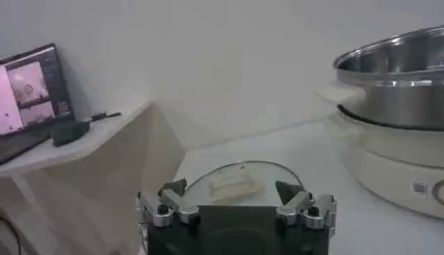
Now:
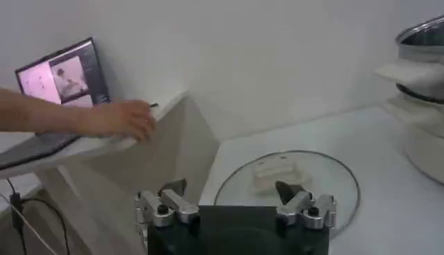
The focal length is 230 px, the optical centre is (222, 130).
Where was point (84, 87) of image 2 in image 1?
[44, 93]
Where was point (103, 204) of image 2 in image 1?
[64, 214]
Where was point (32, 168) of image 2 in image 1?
out of view
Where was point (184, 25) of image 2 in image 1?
[149, 36]
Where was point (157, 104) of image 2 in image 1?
[120, 114]
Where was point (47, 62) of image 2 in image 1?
[3, 66]
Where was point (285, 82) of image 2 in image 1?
[247, 94]
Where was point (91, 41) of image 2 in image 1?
[53, 47]
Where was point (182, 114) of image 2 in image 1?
[147, 123]
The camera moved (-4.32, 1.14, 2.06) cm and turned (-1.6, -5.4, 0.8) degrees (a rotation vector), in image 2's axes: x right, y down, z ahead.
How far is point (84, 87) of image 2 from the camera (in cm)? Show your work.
Same point in image 1: (44, 93)
Lens distortion: small
Without the rotation = (44, 93) rotated by (1.6, 5.4, -0.8) degrees = (75, 91)
Disparity in x = 75 - 84 = -9 px, too small to triangulate
Depth by eye ≈ 75.5 cm
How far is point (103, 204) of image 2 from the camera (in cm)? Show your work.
Same point in image 1: (64, 214)
Lens distortion: small
Without the rotation = (64, 214) rotated by (1.6, 5.4, -0.8) degrees = (96, 204)
Disparity in x = 96 - 103 = -7 px, too small to triangulate
Depth by eye ≈ 104.0 cm
